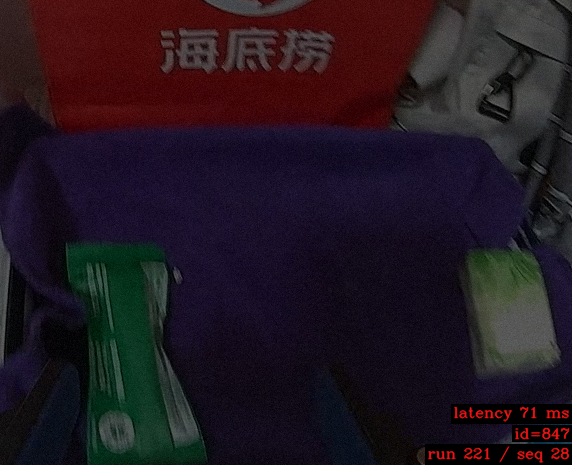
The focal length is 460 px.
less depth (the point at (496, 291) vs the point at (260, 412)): the point at (260, 412)
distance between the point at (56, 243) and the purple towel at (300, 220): 147 mm
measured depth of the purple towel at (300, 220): 286 mm
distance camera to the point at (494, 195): 310 mm
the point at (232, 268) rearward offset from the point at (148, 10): 54 mm
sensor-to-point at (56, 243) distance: 222 mm
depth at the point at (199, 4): 205 mm
